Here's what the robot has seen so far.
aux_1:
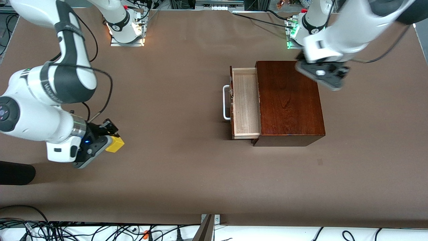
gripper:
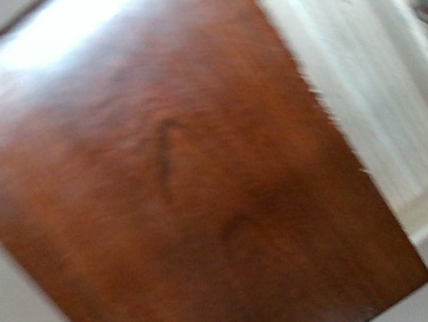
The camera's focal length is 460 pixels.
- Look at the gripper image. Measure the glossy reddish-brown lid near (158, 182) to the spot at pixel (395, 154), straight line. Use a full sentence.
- The real-world distance between the glossy reddish-brown lid near (158, 182) and the spot at pixel (395, 154) is approximately 23.4 centimeters.
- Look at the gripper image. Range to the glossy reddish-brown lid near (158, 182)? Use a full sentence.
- Seen from the camera, the glossy reddish-brown lid near (158, 182) lies at a depth of 33.0 centimeters.
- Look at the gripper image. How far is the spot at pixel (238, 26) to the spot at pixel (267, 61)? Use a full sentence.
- Taking depth into account, the spot at pixel (238, 26) and the spot at pixel (267, 61) are 3.0 centimeters apart.
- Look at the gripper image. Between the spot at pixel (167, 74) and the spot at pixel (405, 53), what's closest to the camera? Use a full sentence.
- Of the spot at pixel (167, 74) and the spot at pixel (405, 53), the shallower in depth is the spot at pixel (167, 74).
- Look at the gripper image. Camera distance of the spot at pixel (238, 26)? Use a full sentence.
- The spot at pixel (238, 26) is at a depth of 31.4 centimeters.
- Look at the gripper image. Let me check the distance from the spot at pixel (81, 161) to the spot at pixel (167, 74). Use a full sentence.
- The spot at pixel (81, 161) and the spot at pixel (167, 74) are 8.6 centimeters apart.
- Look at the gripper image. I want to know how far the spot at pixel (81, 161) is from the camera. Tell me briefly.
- The spot at pixel (81, 161) sits 32.2 centimeters from the camera.
